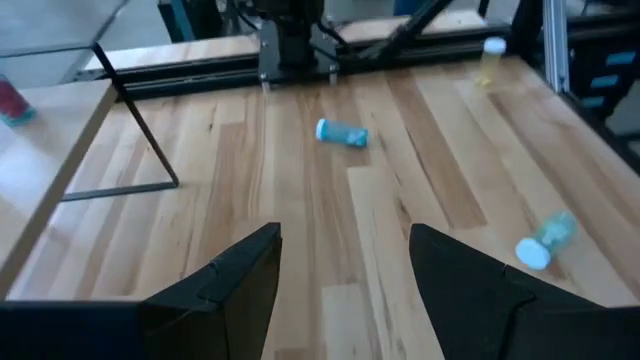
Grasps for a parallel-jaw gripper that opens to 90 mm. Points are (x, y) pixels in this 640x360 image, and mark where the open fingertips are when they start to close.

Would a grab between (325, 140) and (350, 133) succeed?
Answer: No

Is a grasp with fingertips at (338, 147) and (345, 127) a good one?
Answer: Yes

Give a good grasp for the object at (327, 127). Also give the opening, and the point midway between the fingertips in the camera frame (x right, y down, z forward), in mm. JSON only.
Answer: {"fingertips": [[333, 153], [346, 122]], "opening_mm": 61, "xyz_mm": [23, -59, 419]}

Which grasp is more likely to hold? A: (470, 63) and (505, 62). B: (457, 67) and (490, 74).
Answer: A

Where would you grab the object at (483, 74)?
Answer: [[472, 61], [505, 67]]

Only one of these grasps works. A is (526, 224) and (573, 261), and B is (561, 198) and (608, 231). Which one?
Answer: A

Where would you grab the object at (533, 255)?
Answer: [[527, 224], [572, 259]]

